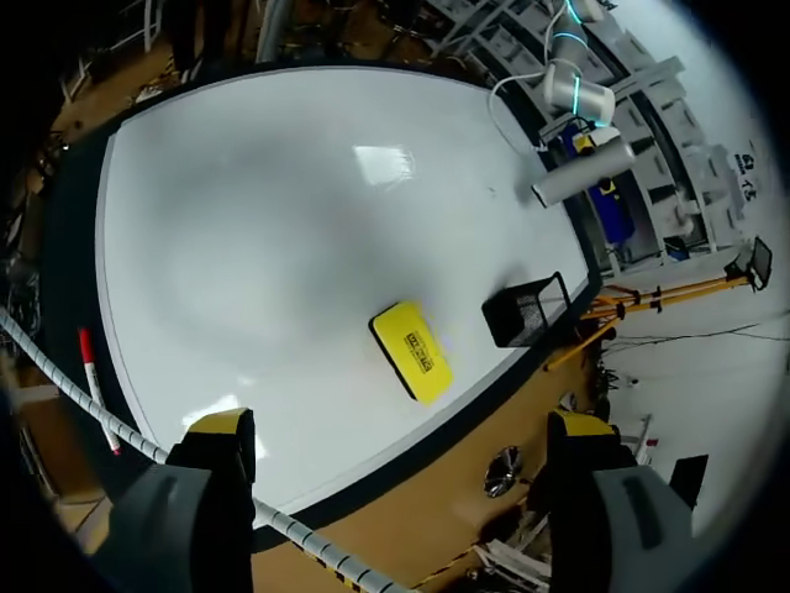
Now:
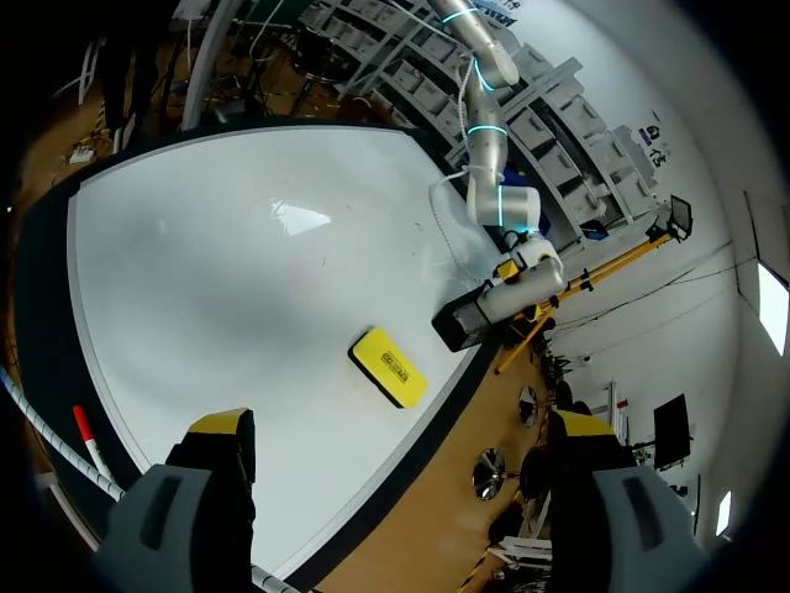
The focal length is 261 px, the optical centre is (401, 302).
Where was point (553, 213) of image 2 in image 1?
[640, 217]
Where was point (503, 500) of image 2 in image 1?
[506, 502]
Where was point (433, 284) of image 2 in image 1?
[495, 260]
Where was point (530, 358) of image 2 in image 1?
[581, 363]
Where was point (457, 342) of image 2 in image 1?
[505, 338]
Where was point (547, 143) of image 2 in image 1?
[644, 141]
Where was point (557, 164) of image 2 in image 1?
[652, 167]
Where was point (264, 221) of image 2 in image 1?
[305, 160]
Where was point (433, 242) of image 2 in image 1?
[507, 215]
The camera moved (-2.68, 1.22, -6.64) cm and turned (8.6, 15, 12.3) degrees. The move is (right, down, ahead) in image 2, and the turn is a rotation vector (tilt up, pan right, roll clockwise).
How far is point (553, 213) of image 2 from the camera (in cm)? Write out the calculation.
Match in image 1: (640, 217)
Lens distortion: too large to triangulate
Depth ≈ 183.9 cm
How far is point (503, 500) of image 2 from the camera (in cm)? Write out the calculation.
Match in image 1: (506, 502)
Lens distortion: too large to triangulate
Depth ≈ 137.2 cm
